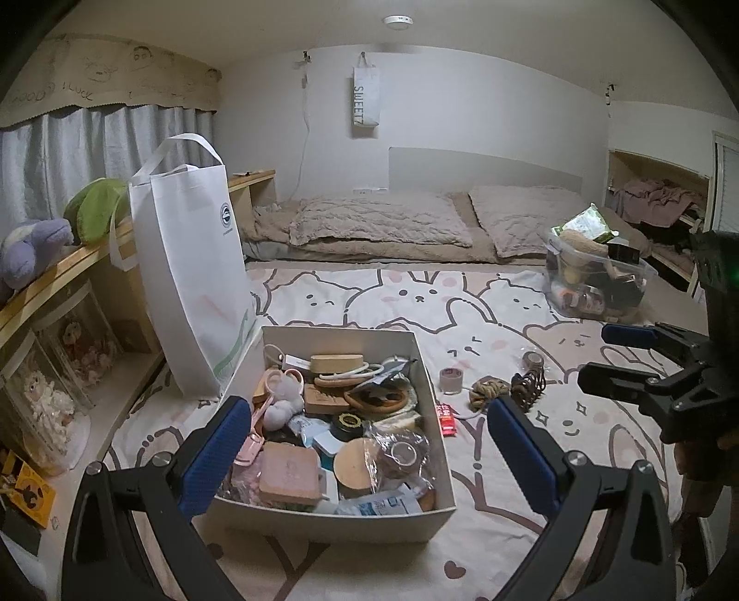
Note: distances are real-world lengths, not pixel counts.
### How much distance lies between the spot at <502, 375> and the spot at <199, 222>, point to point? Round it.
About 0.61m.

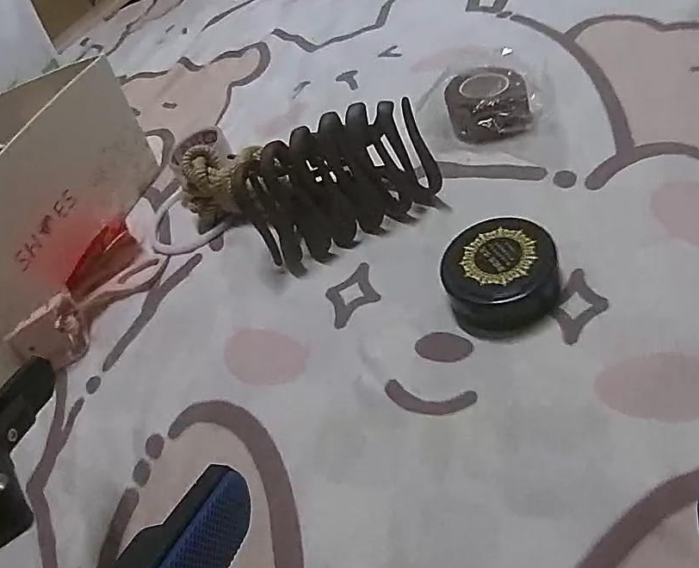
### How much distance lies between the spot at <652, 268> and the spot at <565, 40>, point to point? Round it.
About 0.23m.

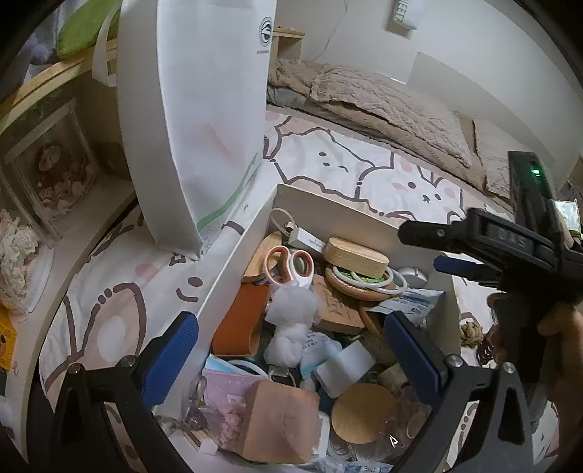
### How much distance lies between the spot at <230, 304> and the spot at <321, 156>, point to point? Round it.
About 0.43m.

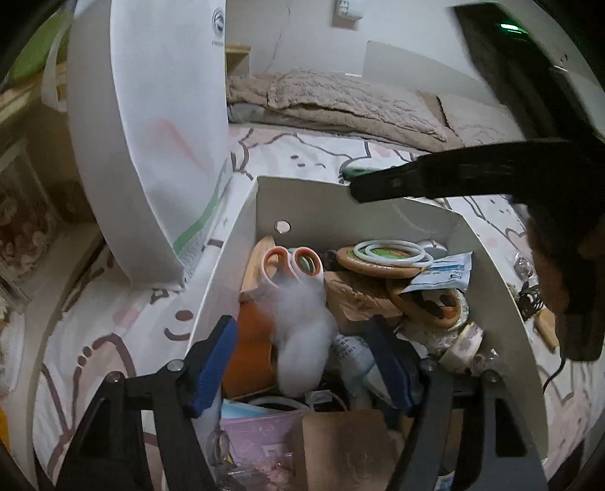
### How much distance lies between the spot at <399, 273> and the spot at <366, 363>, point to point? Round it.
About 0.09m.

